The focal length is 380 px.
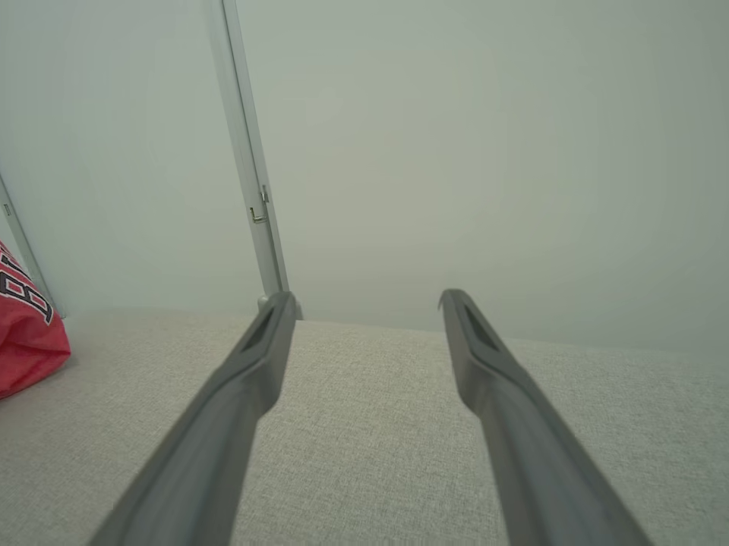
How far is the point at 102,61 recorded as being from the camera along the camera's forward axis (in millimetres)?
743

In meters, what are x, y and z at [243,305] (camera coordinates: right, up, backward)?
(-0.278, -0.076, -0.860)

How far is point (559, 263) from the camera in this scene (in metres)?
0.573

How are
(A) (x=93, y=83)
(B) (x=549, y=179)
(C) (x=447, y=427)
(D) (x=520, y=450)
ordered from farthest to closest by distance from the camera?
1. (A) (x=93, y=83)
2. (B) (x=549, y=179)
3. (C) (x=447, y=427)
4. (D) (x=520, y=450)

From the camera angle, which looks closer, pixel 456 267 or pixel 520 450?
pixel 520 450

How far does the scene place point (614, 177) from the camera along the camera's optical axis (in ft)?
1.653

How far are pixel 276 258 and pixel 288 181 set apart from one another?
17.3cm

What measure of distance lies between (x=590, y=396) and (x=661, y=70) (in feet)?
1.359

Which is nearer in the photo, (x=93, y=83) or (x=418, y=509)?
(x=418, y=509)

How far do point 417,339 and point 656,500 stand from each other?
226 millimetres

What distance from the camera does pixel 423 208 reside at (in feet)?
2.057

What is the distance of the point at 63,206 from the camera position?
942 millimetres

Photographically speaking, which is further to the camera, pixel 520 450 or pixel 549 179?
pixel 549 179

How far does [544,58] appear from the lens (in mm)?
488

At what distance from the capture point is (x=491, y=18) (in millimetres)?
497

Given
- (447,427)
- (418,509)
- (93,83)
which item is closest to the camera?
(418,509)

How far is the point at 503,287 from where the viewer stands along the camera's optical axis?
622 mm

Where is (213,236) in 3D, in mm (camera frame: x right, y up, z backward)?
(-329, 81, -814)

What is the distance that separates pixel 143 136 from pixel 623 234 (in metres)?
0.899

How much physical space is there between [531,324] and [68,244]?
3.809 feet

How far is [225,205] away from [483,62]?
0.542 m

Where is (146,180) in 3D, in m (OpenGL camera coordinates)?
(-0.485, 0.206, -0.819)

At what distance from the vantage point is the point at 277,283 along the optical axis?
807 mm
